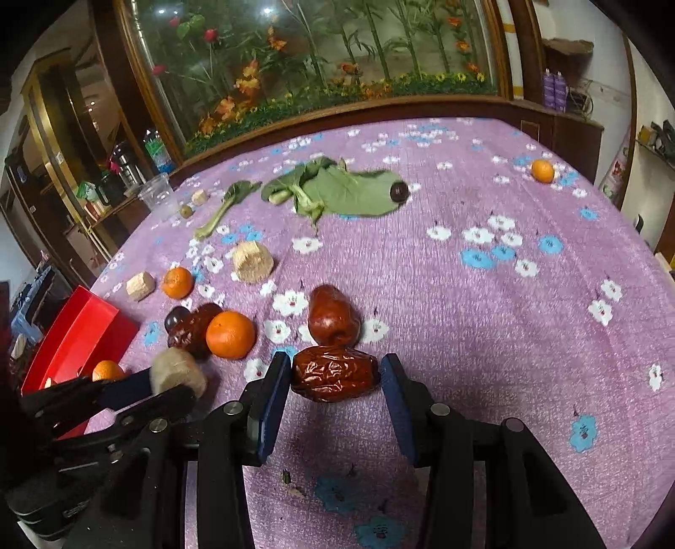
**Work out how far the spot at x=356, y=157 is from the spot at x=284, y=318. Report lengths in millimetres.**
309 millimetres.

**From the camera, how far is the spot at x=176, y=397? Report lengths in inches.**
4.6 inches.

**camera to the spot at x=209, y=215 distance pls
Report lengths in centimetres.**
36.2 centimetres.

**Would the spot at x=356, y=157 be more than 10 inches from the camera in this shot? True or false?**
True.

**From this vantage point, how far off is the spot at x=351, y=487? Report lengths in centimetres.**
9.8 centimetres.

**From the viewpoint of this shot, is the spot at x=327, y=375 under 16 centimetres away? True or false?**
True.

